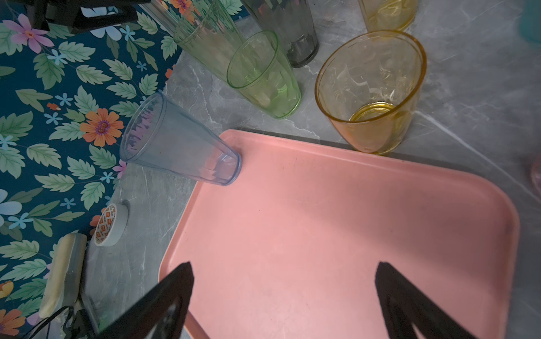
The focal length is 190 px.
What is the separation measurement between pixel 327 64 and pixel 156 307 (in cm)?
19.4

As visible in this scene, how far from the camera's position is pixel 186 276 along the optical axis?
94mm

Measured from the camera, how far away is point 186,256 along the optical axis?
1.070ft

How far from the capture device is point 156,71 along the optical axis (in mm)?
676

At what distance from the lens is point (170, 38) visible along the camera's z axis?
2.256 feet

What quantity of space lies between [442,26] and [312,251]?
294mm

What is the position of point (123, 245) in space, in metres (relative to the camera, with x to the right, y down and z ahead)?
(-0.327, 0.159, 0.454)

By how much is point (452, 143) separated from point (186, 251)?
38.1 cm

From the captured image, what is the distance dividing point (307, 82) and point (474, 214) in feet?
0.822

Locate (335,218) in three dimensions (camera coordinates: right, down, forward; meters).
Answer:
(0.074, 0.051, 0.212)

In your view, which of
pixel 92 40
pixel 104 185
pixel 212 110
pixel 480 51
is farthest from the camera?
pixel 104 185

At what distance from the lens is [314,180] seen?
0.788 ft

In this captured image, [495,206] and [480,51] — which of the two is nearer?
[495,206]

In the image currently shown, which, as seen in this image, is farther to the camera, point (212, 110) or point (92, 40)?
point (92, 40)

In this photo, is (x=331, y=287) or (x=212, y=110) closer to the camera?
(x=331, y=287)

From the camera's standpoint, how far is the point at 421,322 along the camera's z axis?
0.204ft

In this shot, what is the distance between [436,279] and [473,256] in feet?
0.107

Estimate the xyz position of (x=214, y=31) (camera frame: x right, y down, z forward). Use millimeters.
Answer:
(-74, -172, 254)

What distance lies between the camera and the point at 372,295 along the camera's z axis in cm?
17.4

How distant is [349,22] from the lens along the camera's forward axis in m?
0.292

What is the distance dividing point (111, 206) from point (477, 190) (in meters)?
0.680

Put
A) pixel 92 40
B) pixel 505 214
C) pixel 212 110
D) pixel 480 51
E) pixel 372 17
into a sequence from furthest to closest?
pixel 92 40
pixel 212 110
pixel 372 17
pixel 480 51
pixel 505 214

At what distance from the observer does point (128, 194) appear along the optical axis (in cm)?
52.5
